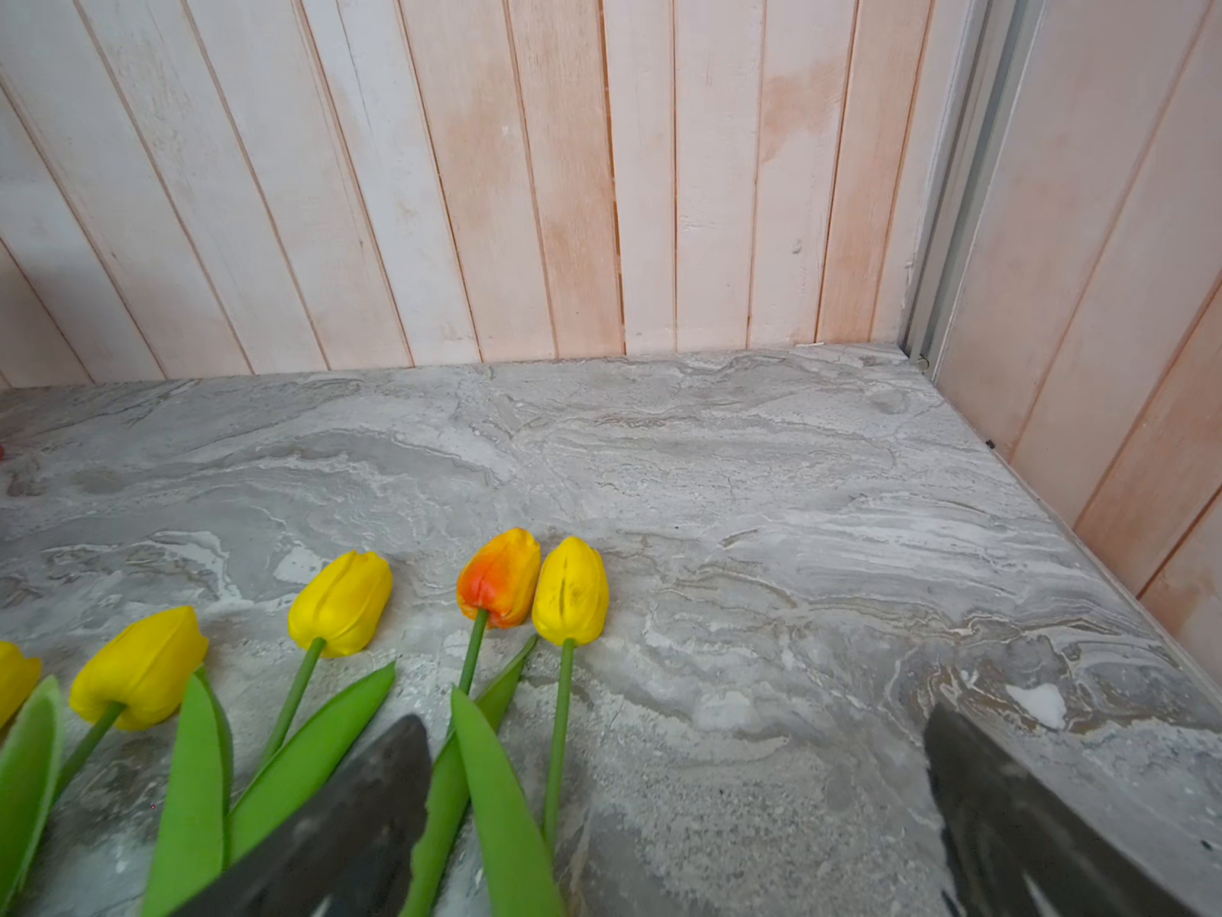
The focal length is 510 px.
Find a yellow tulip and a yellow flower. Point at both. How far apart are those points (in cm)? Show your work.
Yellow tulip: pixel (569, 613), depth ≈ 22.1 cm
Yellow flower: pixel (136, 673), depth ≈ 20.3 cm
Gap across the image ≈ 16.8 cm
Depth gap = 22.1 - 20.3 = 1.8 cm
Total distance = √(gap across the image² + depth gap²) = √(16.8² + 1.8²) = 16.9 cm
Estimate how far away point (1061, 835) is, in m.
0.06
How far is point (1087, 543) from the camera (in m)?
0.33
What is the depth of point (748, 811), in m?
0.18
